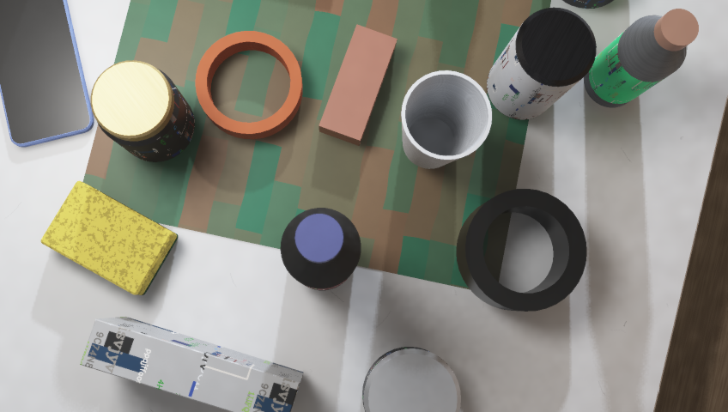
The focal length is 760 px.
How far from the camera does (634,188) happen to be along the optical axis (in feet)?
2.381

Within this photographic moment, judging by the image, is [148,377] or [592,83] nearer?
[148,377]

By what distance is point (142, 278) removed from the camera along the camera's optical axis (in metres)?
0.665

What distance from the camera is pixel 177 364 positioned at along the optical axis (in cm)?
59.9

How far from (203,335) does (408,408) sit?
19.5 cm

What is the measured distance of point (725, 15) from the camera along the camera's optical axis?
75.1 centimetres

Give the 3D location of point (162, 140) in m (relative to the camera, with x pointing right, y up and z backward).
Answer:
(-0.168, 0.055, -0.638)

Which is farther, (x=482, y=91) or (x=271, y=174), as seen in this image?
(x=271, y=174)

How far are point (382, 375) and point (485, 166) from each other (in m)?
0.217

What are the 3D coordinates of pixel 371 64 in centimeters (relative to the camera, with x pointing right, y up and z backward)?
(0.7, 13.0, -70.3)

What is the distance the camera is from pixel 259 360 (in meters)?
0.676

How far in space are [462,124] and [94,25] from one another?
0.359 meters

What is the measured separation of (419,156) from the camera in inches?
25.49

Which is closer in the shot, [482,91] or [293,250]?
[293,250]

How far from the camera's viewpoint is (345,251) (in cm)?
53.5

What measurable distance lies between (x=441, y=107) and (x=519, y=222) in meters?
0.132

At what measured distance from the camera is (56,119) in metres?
0.701
